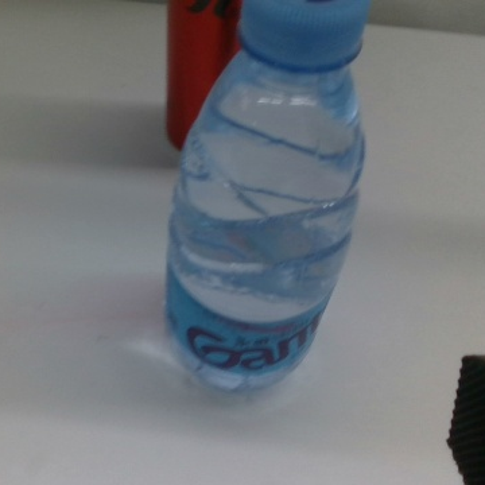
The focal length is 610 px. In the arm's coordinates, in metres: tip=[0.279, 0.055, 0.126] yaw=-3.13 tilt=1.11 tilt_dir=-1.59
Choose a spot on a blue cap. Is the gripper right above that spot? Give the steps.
Blue cap: at (302, 35)
Going straight down, the gripper lands: below the picture
Offset right in the picture ≈ 0.022 m
Offset up in the picture ≈ 0.077 m
Picture right, in the arm's axes = (cos(yaw), sin(yaw)) = (cos(-3.13), sin(-3.13)) = (-1.000, -0.012)
Picture up, in the arm's axes = (-sin(yaw), cos(yaw)) = (0.012, -1.000)
Move = offset right * picture right + offset up * picture up = 0.022 * (-1.000, -0.012) + 0.077 * (0.012, -1.000) = (-0.021, -0.077) m
New position = tip + move = (0.279, 0.055) + (-0.021, -0.077) = (0.258, -0.022) m
Distance to move = sqrt((-0.021)^2 + (-0.077)^2) = 0.080 m
Lined up (within 0.02 m)? 0.080 >= 0.02, so no
